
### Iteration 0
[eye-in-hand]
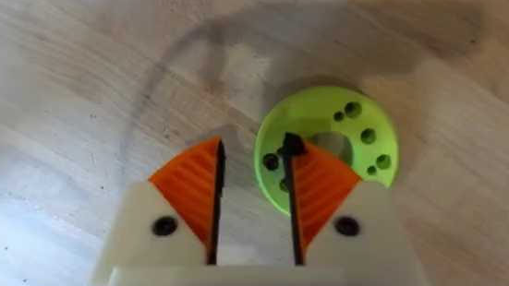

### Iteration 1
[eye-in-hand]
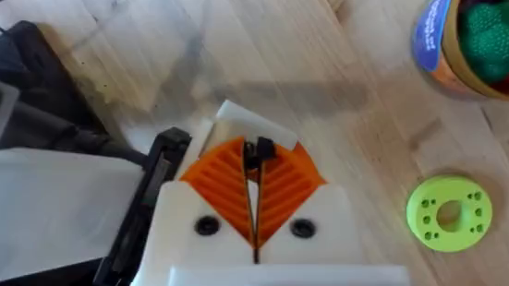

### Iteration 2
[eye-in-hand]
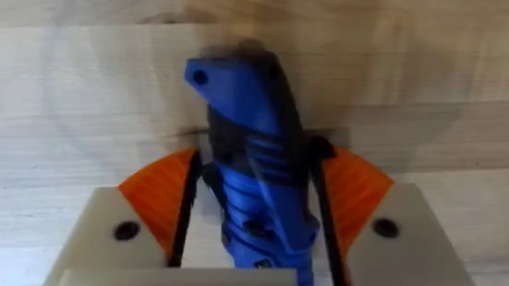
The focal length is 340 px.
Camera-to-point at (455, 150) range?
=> About 21.8 cm.
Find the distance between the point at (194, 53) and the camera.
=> About 17.9 cm from the camera.
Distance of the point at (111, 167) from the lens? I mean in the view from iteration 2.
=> About 20.2 cm.
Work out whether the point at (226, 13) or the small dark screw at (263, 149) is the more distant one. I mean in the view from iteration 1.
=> I think the point at (226, 13).
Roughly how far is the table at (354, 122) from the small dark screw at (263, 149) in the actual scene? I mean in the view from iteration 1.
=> Around 23.1 cm.
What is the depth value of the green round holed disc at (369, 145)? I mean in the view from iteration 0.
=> Roughly 20.5 cm.
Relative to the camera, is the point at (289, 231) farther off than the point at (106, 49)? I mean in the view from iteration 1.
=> No
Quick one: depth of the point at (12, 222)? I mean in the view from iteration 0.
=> 24.4 cm, roughly.
